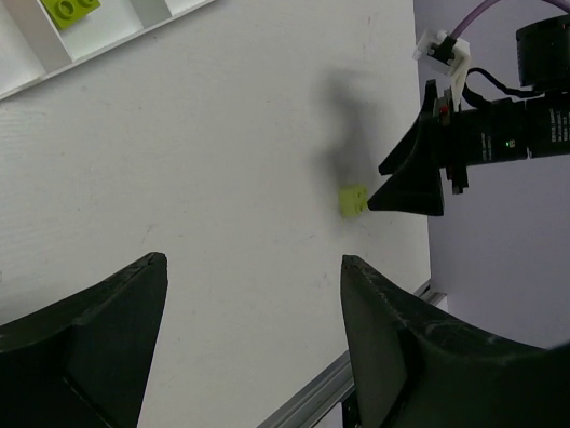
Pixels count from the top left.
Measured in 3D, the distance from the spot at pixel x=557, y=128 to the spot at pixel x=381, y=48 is 28.4 centimetres.
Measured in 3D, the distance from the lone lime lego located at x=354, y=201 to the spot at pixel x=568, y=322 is 46.8 centimetres.
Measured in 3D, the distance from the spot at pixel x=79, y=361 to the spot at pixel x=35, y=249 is 18.9 centimetres.
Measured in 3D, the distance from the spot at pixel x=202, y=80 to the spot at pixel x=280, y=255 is 17.9 centimetres.
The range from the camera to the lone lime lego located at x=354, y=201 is 49.7 centimetres.
